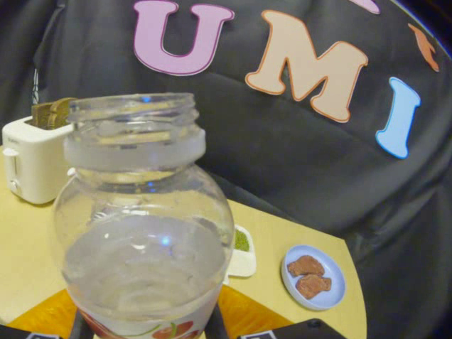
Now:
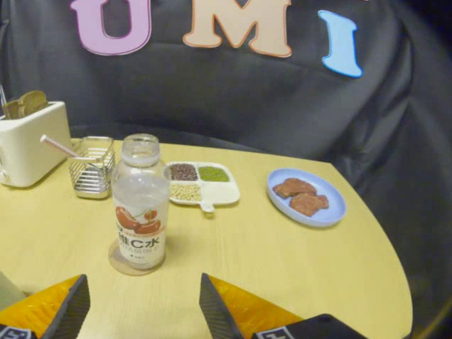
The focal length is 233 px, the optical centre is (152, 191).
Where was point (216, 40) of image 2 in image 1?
[279, 87]
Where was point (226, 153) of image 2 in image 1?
[251, 214]
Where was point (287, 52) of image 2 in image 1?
[345, 118]
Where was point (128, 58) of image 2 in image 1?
[179, 81]
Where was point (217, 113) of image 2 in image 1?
[253, 163]
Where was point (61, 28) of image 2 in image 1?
[117, 28]
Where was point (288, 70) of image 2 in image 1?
[339, 136]
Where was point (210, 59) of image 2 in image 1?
[265, 106]
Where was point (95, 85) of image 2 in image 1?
hidden
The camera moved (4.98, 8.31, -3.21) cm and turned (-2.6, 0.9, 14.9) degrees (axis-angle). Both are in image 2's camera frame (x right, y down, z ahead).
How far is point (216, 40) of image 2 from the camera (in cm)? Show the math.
In image 1: (279, 87)
Lens distortion: too large to triangulate
Depth ~ 51.5 cm
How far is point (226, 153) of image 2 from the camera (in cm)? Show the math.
In image 1: (251, 214)
Lens distortion: too large to triangulate
Depth ~ 60.4 cm
